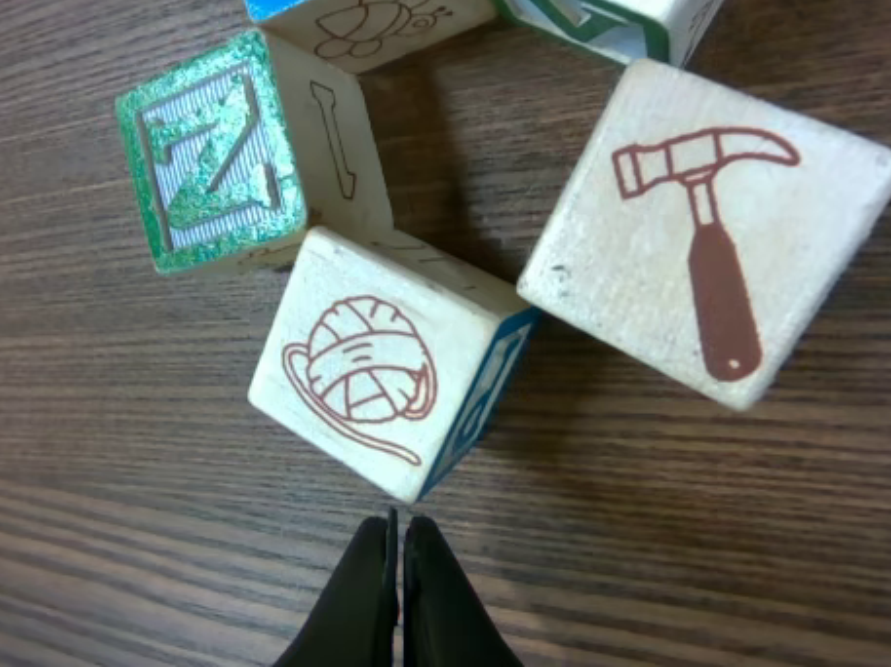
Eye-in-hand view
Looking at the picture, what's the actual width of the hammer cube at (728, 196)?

1.1 in

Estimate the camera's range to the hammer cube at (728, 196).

2.6 in

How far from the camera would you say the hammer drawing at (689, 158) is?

2.7 in

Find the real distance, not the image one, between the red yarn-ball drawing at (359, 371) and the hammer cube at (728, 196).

1.9 in

